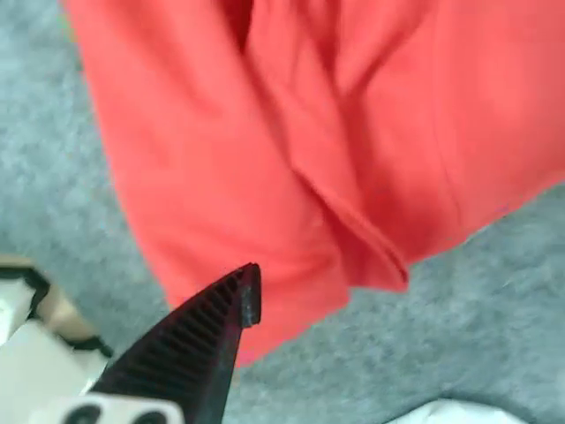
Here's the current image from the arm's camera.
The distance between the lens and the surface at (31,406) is 18 centimeters.
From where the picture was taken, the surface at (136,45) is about 15 centimeters away.
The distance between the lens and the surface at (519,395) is 22 centimeters.
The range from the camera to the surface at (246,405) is 24 centimeters.
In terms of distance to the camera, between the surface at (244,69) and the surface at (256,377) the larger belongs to the surface at (256,377).
